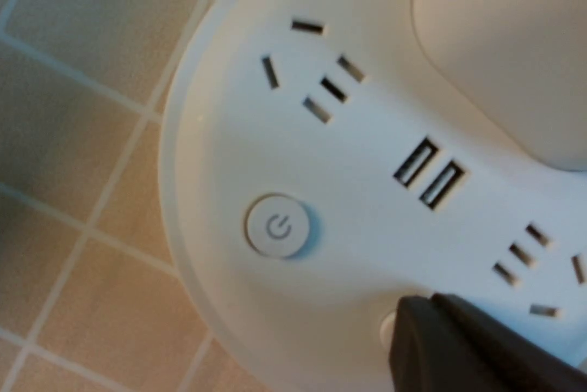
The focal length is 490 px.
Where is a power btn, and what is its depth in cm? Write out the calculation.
Location: (278, 226)
Edge pixels: (249, 213), (306, 241)
Span in the image = sqrt((306 - 249)^2 + (241 - 213)^2) = 64 px
True span ≈ 1.5 cm
Depth = focal length * true span / span in the image = 490 * 1.5 / 64 = 11.5 cm
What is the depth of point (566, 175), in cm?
12.0
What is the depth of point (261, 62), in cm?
11.4
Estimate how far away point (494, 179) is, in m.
0.12
